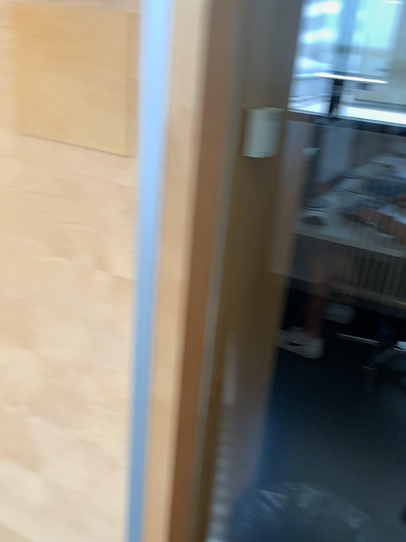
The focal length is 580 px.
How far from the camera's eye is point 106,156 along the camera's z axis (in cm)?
83

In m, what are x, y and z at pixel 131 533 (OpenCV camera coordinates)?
(-0.14, 0.49, 1.07)

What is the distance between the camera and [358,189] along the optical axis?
3.24 m

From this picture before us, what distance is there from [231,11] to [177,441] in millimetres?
697

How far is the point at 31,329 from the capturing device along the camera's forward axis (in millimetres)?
1020

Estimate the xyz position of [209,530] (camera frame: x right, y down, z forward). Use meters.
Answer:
(0.02, 0.71, 1.55)

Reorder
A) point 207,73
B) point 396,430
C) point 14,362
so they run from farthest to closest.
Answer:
1. point 396,430
2. point 14,362
3. point 207,73

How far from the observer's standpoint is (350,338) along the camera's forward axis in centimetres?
309

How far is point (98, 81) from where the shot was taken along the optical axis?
2.63 feet

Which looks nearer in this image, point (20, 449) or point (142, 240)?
point (142, 240)

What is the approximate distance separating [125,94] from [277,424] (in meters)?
2.00

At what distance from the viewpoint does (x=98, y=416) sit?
101cm

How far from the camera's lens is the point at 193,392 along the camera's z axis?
3.33 feet

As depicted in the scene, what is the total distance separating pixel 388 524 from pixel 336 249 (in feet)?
4.15

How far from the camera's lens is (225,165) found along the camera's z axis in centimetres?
106

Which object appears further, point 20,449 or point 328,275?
point 328,275

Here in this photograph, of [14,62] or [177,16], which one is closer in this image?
[177,16]

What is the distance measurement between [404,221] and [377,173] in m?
0.64

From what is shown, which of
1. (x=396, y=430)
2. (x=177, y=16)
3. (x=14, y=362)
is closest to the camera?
(x=177, y=16)

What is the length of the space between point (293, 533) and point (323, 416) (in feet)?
3.30

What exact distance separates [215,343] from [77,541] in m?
0.50

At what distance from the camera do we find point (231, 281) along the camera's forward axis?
127cm

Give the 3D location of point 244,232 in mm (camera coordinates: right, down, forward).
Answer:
(89, -81, 1230)
